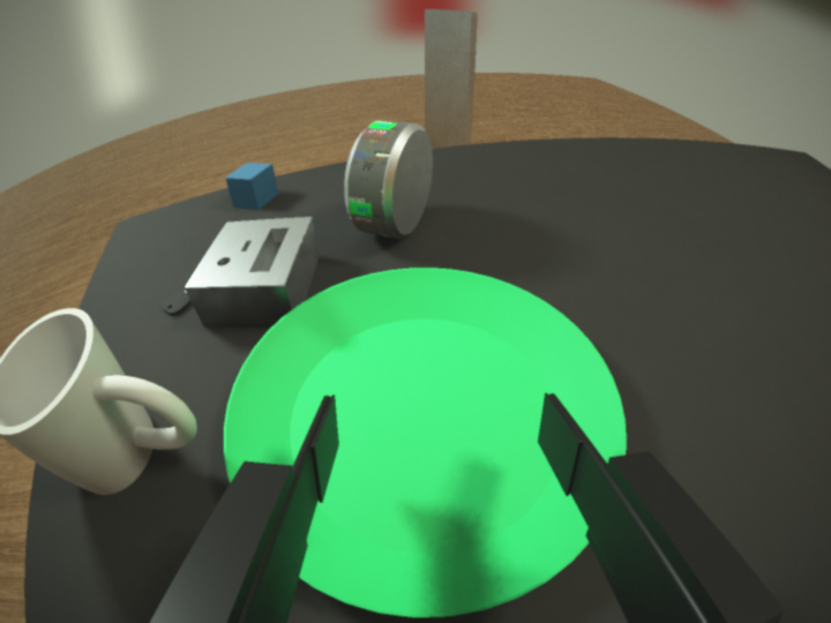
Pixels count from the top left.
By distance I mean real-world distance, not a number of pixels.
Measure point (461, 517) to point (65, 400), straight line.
165 mm
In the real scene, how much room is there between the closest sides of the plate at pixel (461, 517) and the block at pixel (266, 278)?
4 mm
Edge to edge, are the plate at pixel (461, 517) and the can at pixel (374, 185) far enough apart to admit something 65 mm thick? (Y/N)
N
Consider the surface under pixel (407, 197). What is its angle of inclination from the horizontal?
90 deg
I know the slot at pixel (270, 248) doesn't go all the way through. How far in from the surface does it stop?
11 mm
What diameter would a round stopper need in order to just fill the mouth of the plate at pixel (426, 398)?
183 mm
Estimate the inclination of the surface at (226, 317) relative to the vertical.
0 deg
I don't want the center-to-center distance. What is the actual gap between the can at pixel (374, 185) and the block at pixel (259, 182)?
114 mm
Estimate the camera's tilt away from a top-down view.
46 deg
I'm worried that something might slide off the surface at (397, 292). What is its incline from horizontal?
31 deg
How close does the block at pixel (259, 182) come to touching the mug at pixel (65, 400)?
205 mm
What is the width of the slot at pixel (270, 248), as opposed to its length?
13 mm
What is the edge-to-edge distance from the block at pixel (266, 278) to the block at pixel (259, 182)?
75 mm
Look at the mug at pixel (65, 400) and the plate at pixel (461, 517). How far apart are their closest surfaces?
13 mm
